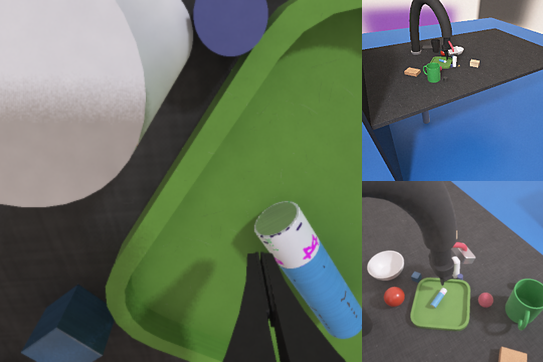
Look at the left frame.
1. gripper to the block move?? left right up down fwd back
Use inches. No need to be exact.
left by 3, down by 2, forward by 0
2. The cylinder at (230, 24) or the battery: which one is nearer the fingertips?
battery
